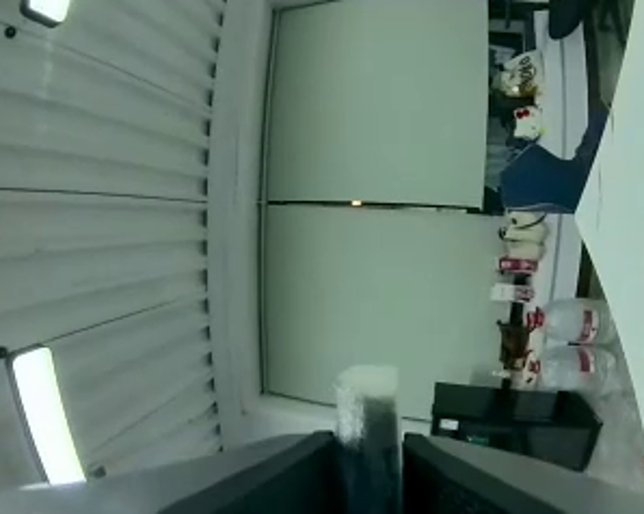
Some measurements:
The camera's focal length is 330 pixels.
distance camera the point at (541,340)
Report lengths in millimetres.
1751 millimetres
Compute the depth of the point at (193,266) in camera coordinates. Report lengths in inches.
106.2 inches
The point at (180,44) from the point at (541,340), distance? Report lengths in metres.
3.341 metres
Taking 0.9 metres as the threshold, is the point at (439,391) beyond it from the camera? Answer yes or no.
yes
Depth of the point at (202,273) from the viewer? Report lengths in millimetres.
2797 millimetres
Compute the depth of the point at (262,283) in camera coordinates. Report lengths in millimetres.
3075 millimetres
